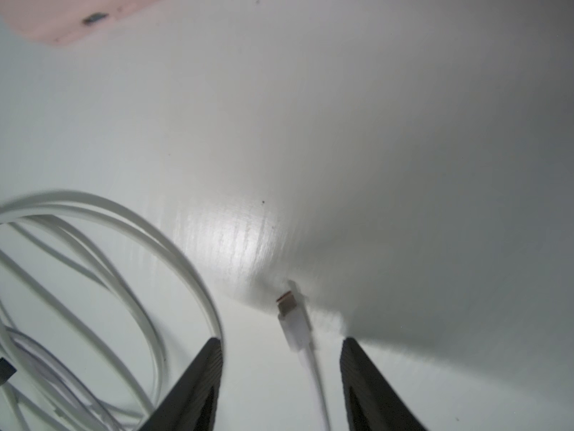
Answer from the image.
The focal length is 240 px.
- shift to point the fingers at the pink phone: left by 8.3 centimeters, then up by 10.6 centimeters
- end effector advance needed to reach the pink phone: 4.2 centimeters
